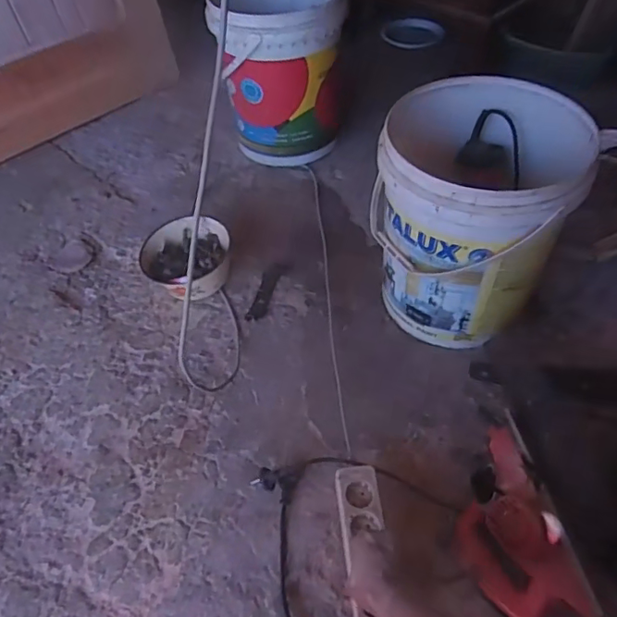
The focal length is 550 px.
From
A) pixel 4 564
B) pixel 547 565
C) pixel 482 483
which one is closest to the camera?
pixel 547 565

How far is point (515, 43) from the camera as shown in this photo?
4.569 feet

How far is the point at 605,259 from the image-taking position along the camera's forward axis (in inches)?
41.40

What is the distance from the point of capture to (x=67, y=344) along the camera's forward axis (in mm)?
1049

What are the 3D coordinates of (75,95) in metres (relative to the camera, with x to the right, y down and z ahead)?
(-0.649, -0.592, 1.514)

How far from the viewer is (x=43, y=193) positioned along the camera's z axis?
136.4 centimetres

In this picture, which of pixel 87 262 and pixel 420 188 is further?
pixel 87 262

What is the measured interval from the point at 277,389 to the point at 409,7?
136.8 centimetres

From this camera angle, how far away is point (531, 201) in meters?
0.70

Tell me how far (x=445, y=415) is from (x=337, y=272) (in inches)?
14.56

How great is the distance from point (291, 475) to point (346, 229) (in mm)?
590

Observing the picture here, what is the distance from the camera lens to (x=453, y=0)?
63.83 inches

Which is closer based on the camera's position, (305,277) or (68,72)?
(305,277)

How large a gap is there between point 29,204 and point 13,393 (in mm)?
551

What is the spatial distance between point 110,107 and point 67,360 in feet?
2.88

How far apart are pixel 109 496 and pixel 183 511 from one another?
0.417 feet

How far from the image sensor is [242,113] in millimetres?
1276

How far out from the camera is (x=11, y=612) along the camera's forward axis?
0.76 meters

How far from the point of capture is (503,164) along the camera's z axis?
0.93 meters

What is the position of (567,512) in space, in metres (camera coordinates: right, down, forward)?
(0.357, 0.282, 0.756)

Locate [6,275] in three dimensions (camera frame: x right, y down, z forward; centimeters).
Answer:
(-65.3, -7.2, 117.6)

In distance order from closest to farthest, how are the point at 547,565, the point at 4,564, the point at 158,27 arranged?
the point at 547,565 → the point at 4,564 → the point at 158,27
